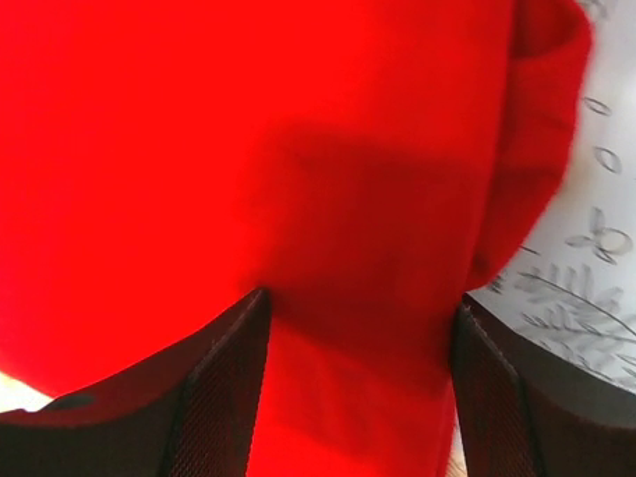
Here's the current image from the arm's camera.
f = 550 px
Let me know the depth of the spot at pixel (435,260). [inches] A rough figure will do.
about 5 inches
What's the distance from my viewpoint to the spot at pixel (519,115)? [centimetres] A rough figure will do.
about 12 centimetres
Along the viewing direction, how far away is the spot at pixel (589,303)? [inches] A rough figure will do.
about 5 inches
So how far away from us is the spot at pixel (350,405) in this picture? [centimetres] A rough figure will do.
about 17 centimetres
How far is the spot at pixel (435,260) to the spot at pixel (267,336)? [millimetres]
about 47 millimetres
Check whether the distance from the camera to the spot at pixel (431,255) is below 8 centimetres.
no
